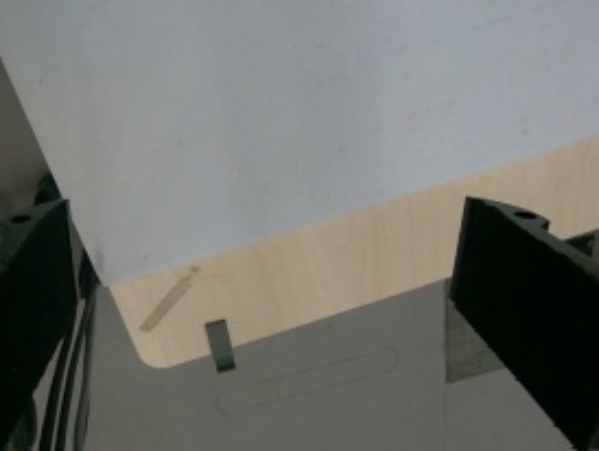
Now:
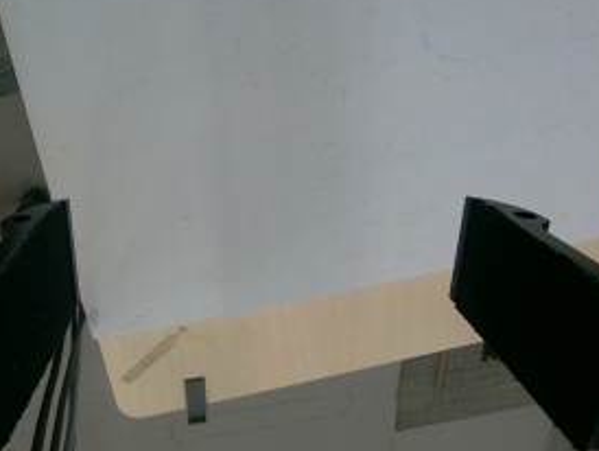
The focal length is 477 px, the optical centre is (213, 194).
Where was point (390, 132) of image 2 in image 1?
[386, 24]
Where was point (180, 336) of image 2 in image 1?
[193, 277]
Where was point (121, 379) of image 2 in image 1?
[139, 329]
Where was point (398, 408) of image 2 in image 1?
[447, 360]
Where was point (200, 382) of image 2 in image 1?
[221, 324]
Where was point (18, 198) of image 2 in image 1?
[35, 185]
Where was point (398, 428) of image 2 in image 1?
[450, 379]
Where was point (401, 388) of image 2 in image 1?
[447, 339]
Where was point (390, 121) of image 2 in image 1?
[384, 12]
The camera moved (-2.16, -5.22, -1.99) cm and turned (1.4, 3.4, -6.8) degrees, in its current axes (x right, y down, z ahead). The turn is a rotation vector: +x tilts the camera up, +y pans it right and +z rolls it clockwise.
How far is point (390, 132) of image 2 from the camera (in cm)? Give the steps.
Match in image 1: (386, 24)
Lens distortion: small
Without the rotation = (386, 24) rotated by (-1.4, -3.4, 6.8) degrees = (371, 60)
Shift in y = 60 - 132 = -72 px
Pixels from centre = 60 - 194 = -134 px
Depth = (focal length * move down - pixels from centre * move ahead) / shift = (477 * (-5.22) - (-134) * (-1.99)) / (-72) = (-2489.94 - 266.66) / (-72) = -2756.6 / (-72) = 38.3 cm
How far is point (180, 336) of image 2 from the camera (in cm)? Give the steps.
Match in image 1: (193, 277)
Lens distortion: small
Without the rotation = (193, 277) rotated by (-1.4, -3.4, 6.8) degrees = (154, 285)
Shift in y = 285 - 336 = -51 px
Pixels from centre = 285 - 194 = 91 px
Depth = (focal length * move down - pixels from centre * move ahead) / shift = (477 * (-5.22) - 91 * (-1.99)) / (-51) = (-2489.94 - (-181.09)) / (-51) = -2308.85 / (-51) = 45.3 cm
